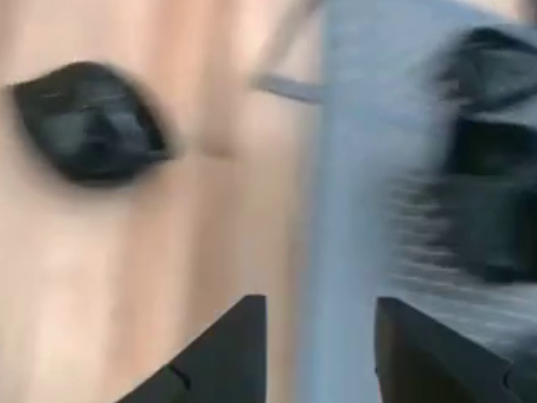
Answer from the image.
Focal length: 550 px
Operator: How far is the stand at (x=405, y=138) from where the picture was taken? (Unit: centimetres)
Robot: 29.7 centimetres
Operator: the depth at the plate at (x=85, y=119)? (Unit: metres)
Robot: 0.356 metres
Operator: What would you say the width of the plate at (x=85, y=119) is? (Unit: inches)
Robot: 3.1 inches
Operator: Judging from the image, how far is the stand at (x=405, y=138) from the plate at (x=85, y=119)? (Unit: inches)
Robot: 7.9 inches
